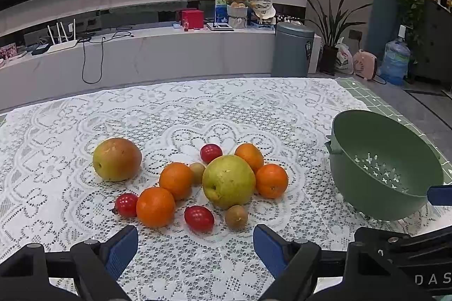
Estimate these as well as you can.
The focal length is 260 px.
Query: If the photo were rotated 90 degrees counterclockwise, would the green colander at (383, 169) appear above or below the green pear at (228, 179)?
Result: above
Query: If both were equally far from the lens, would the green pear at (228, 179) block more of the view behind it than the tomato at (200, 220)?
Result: yes
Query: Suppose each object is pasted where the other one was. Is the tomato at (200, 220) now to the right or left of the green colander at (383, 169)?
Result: right
